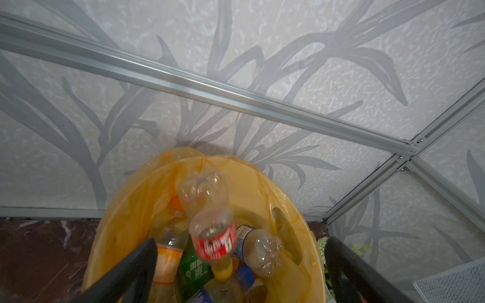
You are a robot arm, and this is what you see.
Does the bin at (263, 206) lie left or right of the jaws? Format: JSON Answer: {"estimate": "right"}
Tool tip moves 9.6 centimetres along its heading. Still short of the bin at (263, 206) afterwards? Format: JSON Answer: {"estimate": true}
